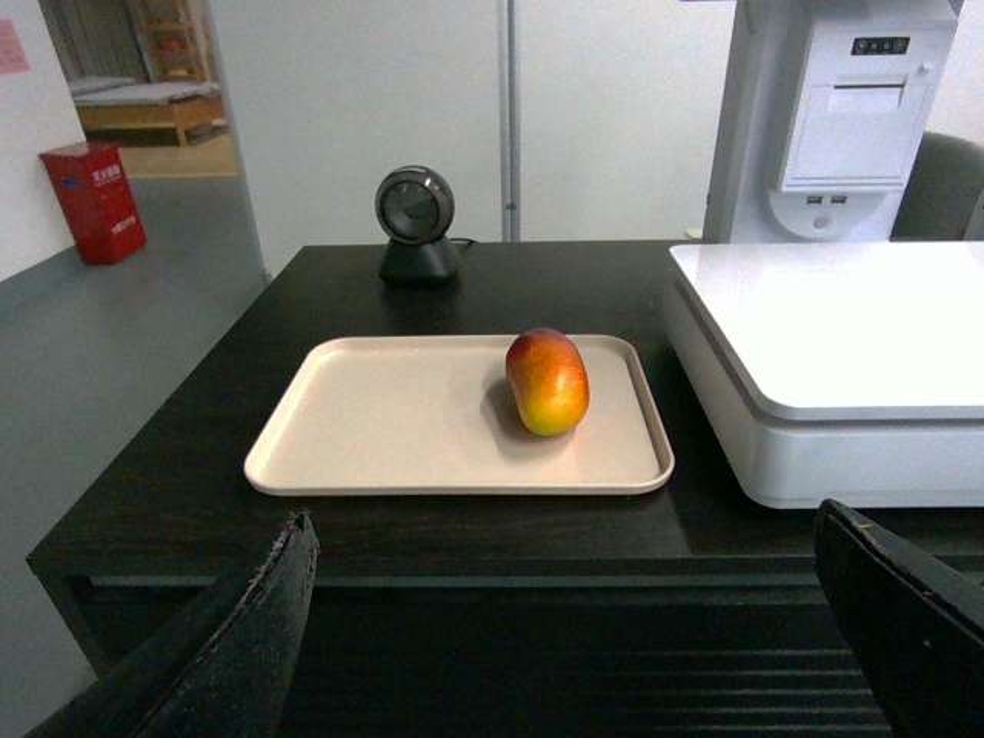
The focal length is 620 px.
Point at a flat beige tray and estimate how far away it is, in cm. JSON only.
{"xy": [400, 438], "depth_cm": 47.6}
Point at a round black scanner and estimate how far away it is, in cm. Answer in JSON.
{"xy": [415, 225], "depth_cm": 72.3}
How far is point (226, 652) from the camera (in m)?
0.07
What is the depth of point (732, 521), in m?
0.39
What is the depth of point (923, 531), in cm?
37.3
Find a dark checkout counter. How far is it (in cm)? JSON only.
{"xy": [199, 477], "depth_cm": 44.5}
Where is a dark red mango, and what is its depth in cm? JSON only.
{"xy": [548, 383], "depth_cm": 45.0}
